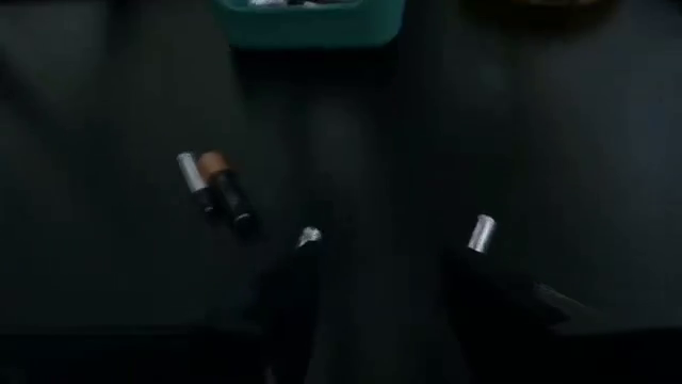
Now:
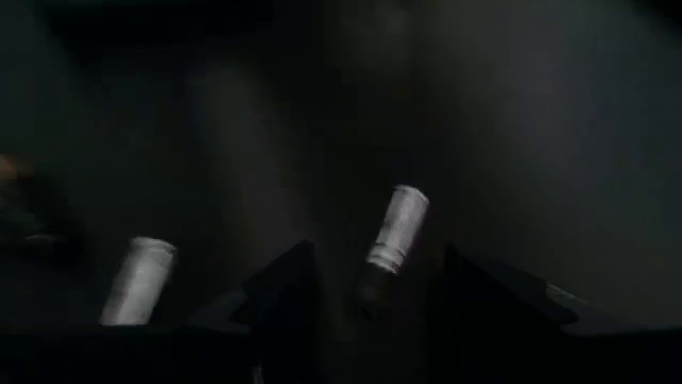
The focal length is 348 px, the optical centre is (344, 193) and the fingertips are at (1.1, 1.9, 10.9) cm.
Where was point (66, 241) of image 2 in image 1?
[253, 217]
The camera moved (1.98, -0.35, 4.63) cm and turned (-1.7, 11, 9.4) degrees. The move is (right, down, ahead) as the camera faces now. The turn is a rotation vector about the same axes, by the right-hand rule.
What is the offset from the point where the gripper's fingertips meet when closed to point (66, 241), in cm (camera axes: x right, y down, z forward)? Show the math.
Same point in image 1: (253, 217)
Lens distortion: small
Without the rotation = (253, 217) rotated by (1.7, -11, -9.4) degrees = (182, 229)
Parallax in x = 182 − 66 = 116 px
Pixels from centre = 182 − 344 = -162 px
Depth = (focal length × move right − pixels from centre × move ahead) ÷ parallax = (348 × 1.98 − (-162) × 4.63) ÷ 116 = (689.04 − (-750.06)) ÷ 116 = 1439.1 ÷ 116 = 12.4 cm
Right of the camera ≈ -10.1 cm
Down from the camera ≈ 1.7 cm
Offset = (right, down, depth) − fingertips = (-10.1, 1.7, 12.4) − (1.1, 1.9, 10.9) = (-11.2, -0.2, 1.5) cm
Is that point where the fingertips would close? no
